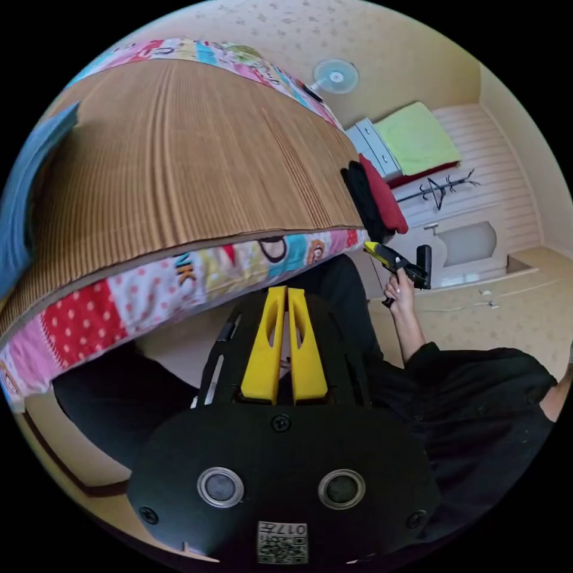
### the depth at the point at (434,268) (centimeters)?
189.8

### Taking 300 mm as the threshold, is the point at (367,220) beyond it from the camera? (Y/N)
Y.

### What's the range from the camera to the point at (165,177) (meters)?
0.174

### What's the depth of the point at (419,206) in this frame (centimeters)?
179.8

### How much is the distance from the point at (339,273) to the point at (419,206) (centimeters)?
245.3

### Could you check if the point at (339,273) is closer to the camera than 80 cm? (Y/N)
Y.

